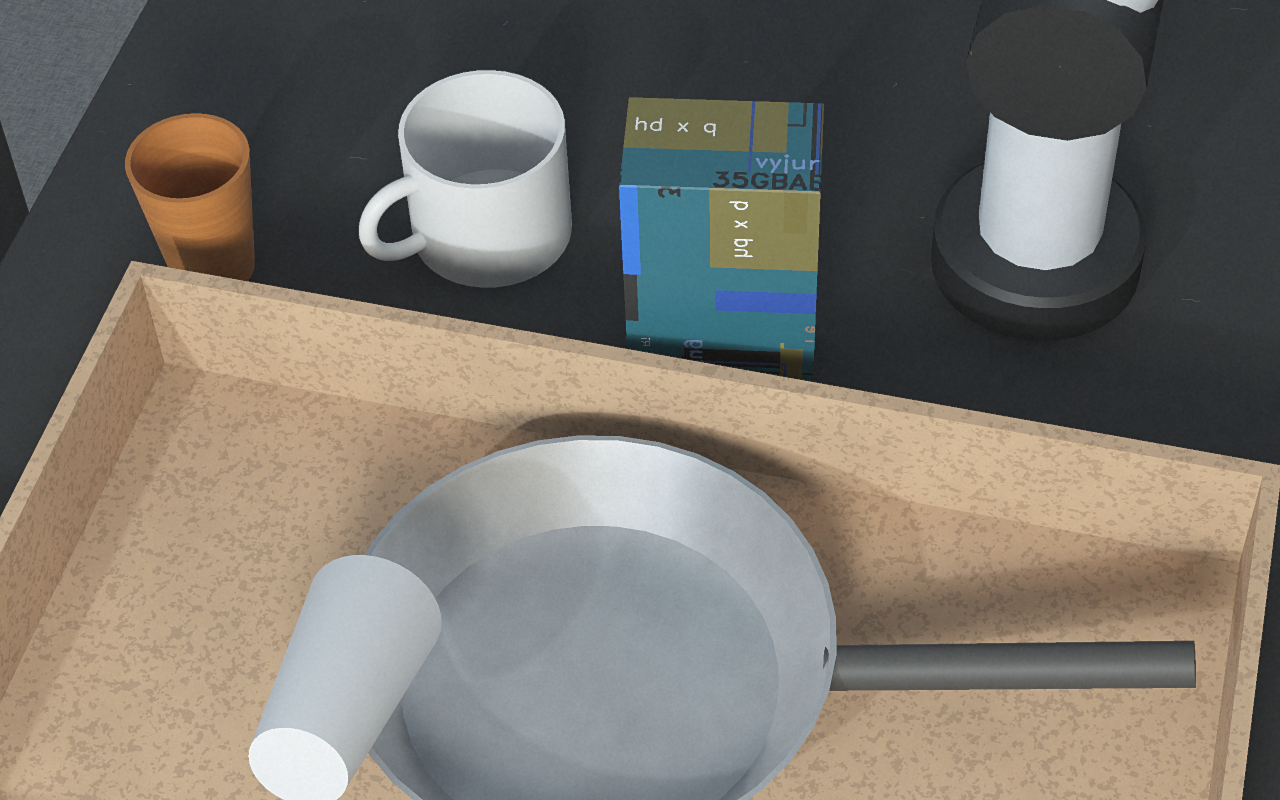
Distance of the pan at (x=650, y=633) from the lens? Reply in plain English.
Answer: The camera sees the pan at (x=650, y=633) at a depth of 1.3 meters.
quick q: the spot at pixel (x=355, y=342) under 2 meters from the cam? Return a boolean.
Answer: true
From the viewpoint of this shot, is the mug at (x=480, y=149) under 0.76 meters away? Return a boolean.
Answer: false
